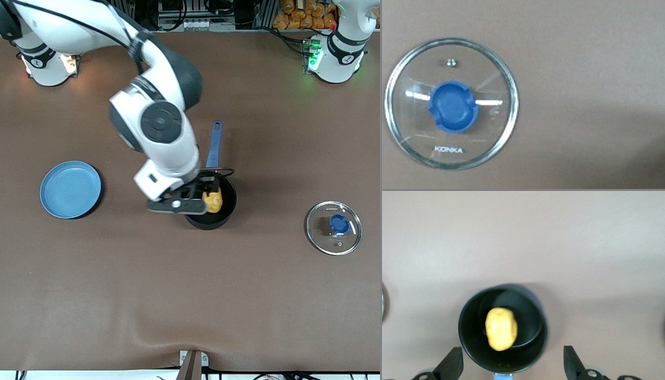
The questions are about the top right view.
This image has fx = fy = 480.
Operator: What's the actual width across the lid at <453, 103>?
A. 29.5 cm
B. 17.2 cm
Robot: B. 17.2 cm
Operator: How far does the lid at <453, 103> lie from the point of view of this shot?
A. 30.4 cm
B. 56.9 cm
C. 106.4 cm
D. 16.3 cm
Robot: B. 56.9 cm
